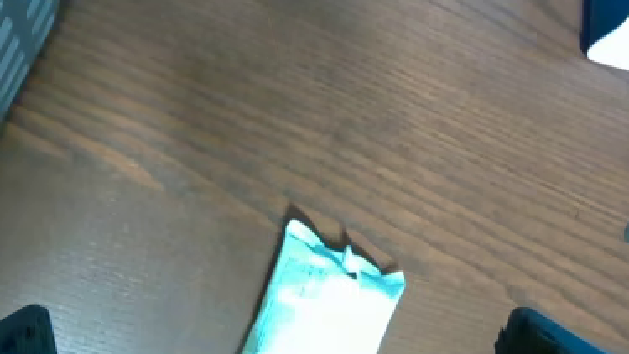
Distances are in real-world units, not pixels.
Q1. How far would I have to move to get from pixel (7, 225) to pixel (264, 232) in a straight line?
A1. ~15.1 centimeters

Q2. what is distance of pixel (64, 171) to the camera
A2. ~31.4 centimeters

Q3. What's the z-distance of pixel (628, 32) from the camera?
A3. ~39.9 centimeters

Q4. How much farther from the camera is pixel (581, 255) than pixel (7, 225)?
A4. ~11.3 centimeters

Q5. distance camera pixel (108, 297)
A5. ~31.5 centimeters

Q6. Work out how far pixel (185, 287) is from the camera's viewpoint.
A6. ~32.9 centimeters

